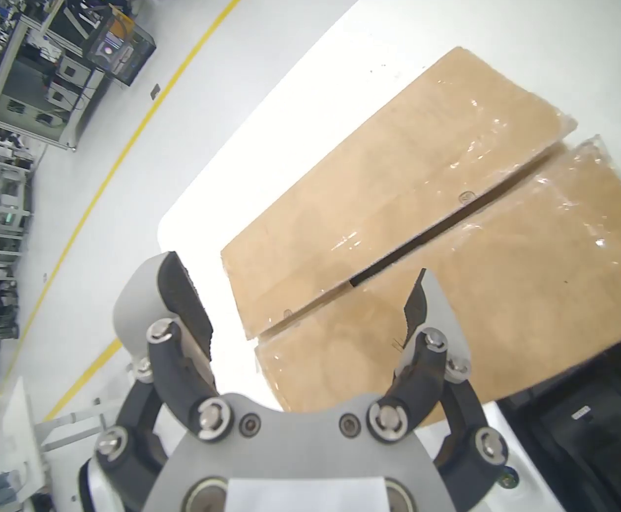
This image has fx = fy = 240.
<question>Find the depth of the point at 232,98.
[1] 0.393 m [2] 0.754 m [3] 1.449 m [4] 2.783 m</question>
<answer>3</answer>
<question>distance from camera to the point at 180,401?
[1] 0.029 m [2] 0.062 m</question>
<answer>2</answer>
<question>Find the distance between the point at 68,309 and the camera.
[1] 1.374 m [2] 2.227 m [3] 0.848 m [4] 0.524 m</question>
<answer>2</answer>
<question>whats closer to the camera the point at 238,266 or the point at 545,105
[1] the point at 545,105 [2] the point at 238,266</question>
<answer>1</answer>
